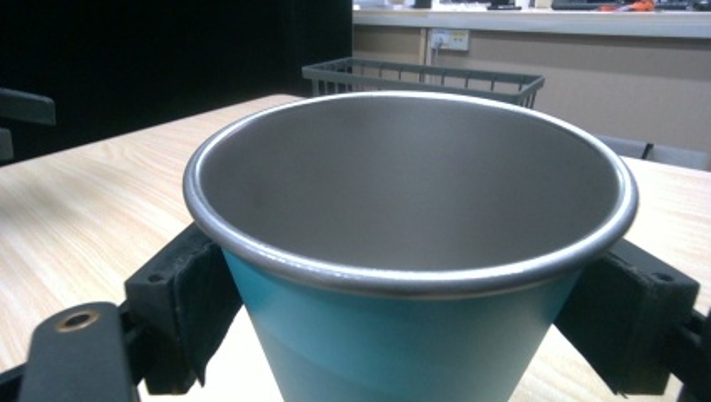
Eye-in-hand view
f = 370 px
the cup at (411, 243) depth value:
137 millimetres.
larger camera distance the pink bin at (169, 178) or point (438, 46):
Not found.
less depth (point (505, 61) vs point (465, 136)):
Point (465, 136).
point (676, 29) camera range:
1126 millimetres.
